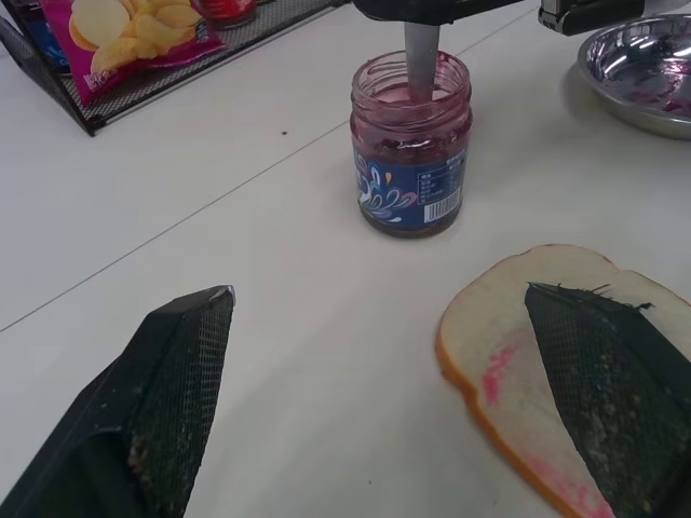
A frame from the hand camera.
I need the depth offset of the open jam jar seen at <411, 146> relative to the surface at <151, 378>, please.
11.8 cm
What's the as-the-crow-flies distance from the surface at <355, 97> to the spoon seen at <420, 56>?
3.4 cm
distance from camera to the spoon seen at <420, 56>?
18.2 cm
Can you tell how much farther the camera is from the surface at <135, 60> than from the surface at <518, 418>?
20.2 cm
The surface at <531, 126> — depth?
27.4 cm
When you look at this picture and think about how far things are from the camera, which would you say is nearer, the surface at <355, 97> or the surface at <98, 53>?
the surface at <355, 97>
